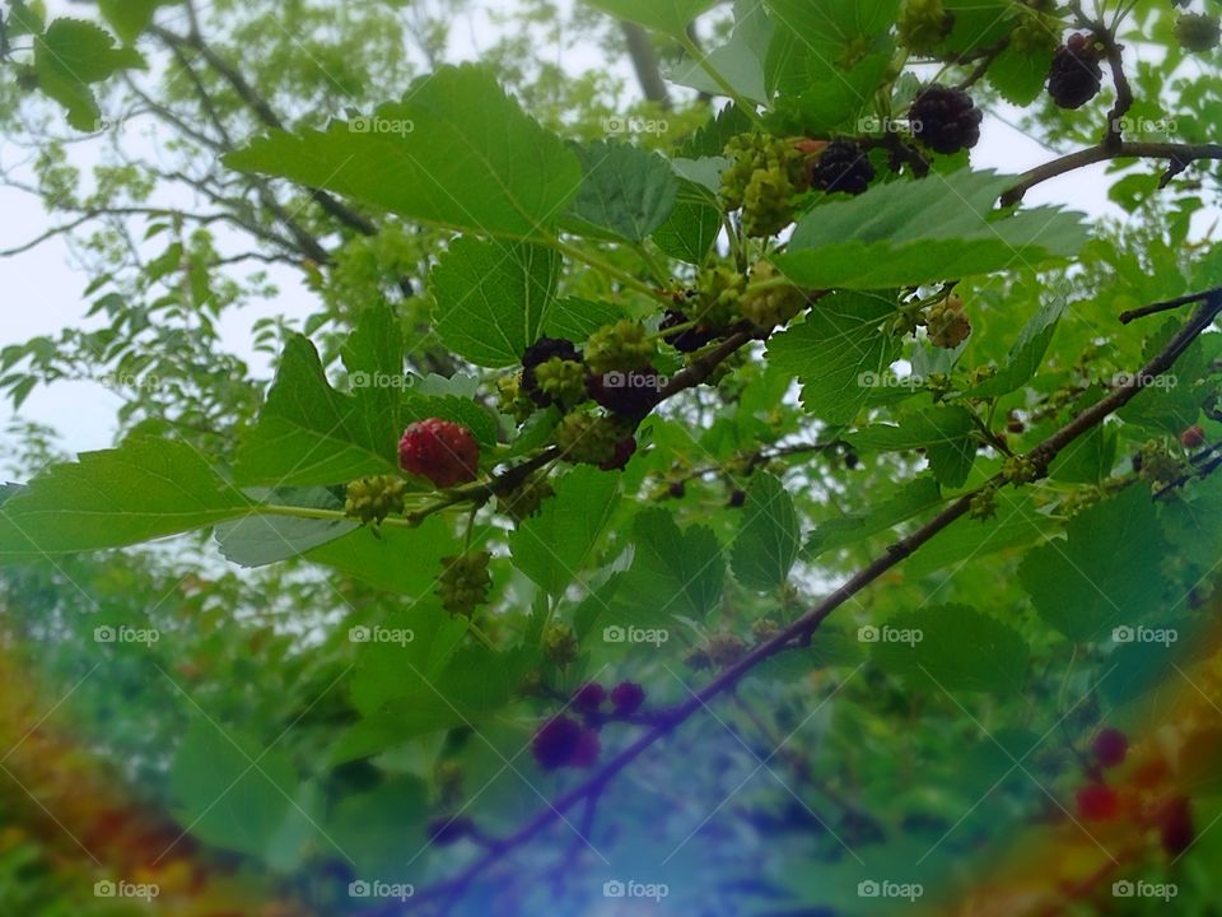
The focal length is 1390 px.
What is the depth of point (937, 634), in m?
0.363
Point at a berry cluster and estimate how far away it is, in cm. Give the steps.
Position in the image: (439, 452)
Endpoints: (400, 440), (479, 465)
Size in pixels = √((479 − 400)² + (465 − 440)²) = 83 px
Real size ≈ 1.8 cm
Distance = focal length × real size ÷ size in pixels = 1390 × 1.8 ÷ 83 = 30.1 cm
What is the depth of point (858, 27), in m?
0.312
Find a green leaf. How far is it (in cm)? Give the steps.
Position in the image: (437, 159)
Endpoints: (225, 157), (579, 170)
Size in pixels = √((579 − 225)² + (170 − 157)²) = 354 px
Real size ≈ 6.7 cm
Distance = focal length × real size ÷ size in pixels = 1390 × 6.7 ÷ 354 = 26.3 cm
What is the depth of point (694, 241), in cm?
32.7
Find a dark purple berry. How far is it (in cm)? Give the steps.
Position in the image: (945, 119)
Endpoints: (914, 99), (979, 140)
Size in pixels = √((979 − 914)² + (140 − 99)²) = 77 px
Real size ≈ 1.7 cm
Distance = focal length × real size ÷ size in pixels = 1390 × 1.7 ÷ 77 = 30.7 cm
